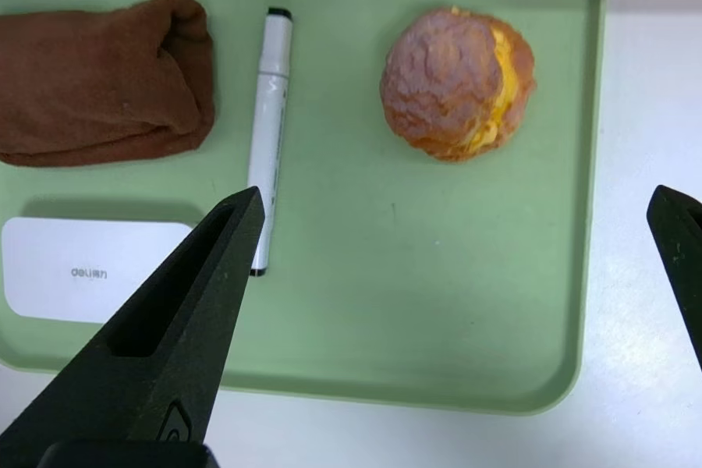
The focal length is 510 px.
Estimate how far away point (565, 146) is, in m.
0.275
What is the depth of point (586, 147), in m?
0.274
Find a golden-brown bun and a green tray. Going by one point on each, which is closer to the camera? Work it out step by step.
Golden-brown bun: at (458, 83), depth: about 22.4 cm
Green tray: at (453, 316), depth: about 29.3 cm
Compare the depths: 22.4 < 29.3
Answer: golden-brown bun
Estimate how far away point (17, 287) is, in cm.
29.9
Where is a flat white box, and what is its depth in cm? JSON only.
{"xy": [86, 267], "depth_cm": 28.6}
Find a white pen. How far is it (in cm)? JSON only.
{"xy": [271, 119], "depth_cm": 28.3}
